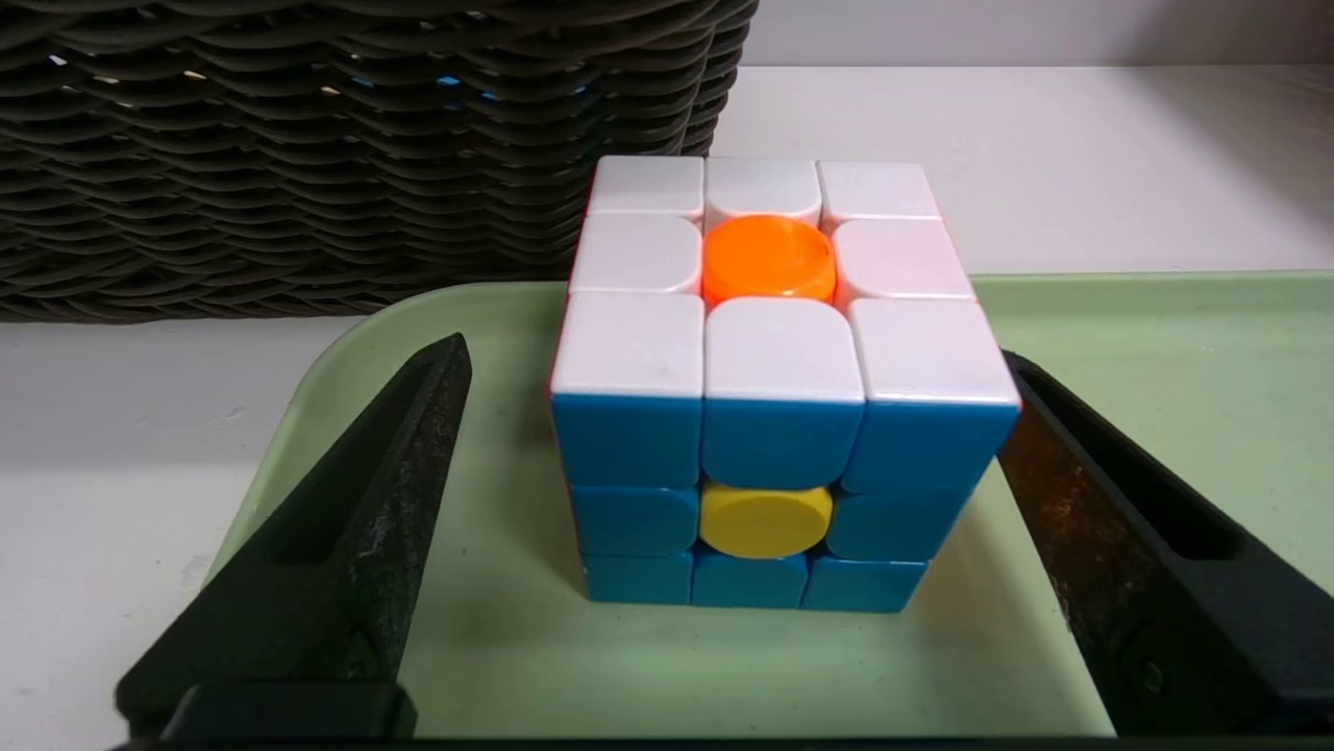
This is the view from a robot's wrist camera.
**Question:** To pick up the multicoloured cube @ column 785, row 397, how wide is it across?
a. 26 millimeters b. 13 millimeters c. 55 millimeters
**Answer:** c. 55 millimeters

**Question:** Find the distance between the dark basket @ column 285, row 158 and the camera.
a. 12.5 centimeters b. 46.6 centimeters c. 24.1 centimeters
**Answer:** a. 12.5 centimeters

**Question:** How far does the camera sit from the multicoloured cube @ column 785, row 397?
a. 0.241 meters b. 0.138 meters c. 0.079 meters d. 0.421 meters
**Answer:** c. 0.079 meters

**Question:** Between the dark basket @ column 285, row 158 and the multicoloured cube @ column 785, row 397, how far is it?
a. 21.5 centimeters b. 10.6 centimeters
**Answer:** b. 10.6 centimeters

